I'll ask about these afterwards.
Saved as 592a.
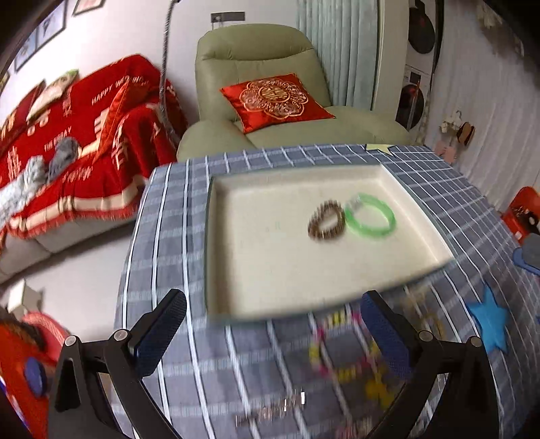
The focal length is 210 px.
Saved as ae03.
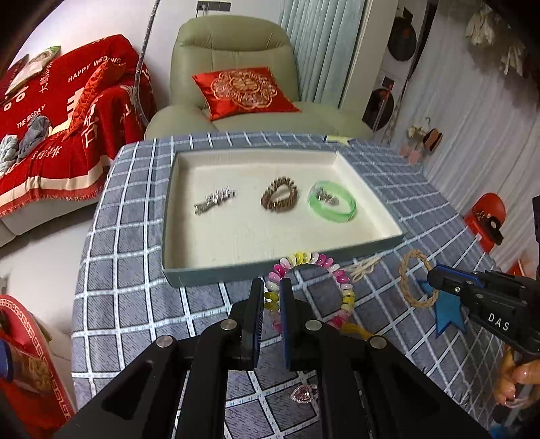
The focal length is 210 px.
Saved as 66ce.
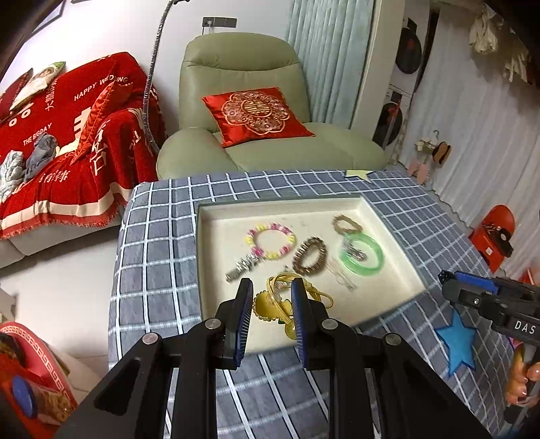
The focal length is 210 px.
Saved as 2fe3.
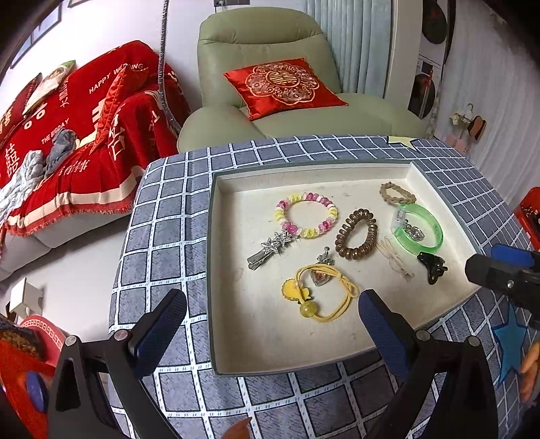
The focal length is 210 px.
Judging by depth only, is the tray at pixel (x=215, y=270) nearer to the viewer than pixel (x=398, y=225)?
yes
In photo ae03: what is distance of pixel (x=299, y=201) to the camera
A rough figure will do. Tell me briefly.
The depth is 29cm.
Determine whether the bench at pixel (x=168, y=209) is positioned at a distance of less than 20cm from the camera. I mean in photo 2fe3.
no
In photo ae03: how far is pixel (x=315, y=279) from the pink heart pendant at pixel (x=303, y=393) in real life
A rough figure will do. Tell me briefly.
I'd say 12cm.
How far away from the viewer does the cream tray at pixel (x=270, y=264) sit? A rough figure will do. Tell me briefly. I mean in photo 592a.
22cm or so.
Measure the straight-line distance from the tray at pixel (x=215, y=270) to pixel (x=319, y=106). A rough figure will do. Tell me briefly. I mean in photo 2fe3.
roughly 77cm
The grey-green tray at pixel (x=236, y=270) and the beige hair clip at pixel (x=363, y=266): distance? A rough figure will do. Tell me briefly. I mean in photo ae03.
Best guess: 15cm.
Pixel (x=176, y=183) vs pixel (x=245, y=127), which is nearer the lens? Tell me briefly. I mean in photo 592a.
Pixel (x=176, y=183) is closer to the camera.
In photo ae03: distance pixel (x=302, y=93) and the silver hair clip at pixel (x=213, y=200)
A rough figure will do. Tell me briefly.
Roughly 129cm.
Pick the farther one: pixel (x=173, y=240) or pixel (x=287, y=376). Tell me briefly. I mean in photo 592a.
My answer is pixel (x=173, y=240).
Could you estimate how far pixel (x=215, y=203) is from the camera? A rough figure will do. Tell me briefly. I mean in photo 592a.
Approximately 28cm.
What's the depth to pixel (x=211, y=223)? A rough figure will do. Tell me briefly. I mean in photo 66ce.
Approximately 30cm.
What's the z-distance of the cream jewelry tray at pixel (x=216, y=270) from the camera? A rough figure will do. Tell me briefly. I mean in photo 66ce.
Approximately 25cm.
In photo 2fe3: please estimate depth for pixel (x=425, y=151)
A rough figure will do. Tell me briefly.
Around 35cm.
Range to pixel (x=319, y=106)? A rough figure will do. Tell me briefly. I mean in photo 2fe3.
Estimated at 70cm.
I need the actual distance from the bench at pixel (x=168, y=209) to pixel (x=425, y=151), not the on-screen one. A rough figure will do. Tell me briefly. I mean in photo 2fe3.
Straight line: 51cm.
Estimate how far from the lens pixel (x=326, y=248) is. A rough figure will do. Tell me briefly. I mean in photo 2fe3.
Looks like 18cm.
